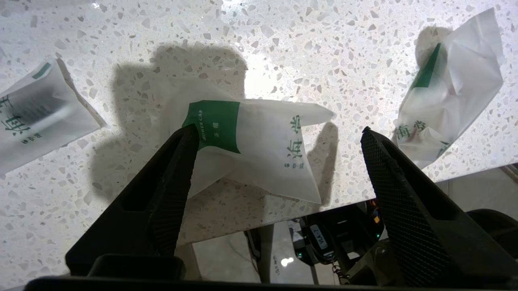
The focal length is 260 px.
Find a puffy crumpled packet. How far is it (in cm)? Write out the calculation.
Position in the image: (449, 85)
Opposite edges: (426, 63), (482, 110)
Apparent size = √((482 - 426)² + (110 - 63)²) = 73 px
True size ≈ 4.1 cm
Distance from the camera = focal length · true size / apparent size = 260 · 4.1 / 73 = 14.6 cm
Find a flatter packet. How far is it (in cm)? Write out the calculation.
Position in the image: (36, 113)
Opposite edges: (16, 83), (50, 151)
Apparent size = √((50 - 16)² + (151 - 83)²) = 76 px
True size ≈ 3.4 cm
Distance from the camera = focal length · true size / apparent size = 260 · 3.4 / 76 = 11.6 cm
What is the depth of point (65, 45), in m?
0.129
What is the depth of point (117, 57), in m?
0.134
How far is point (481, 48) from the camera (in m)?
0.133
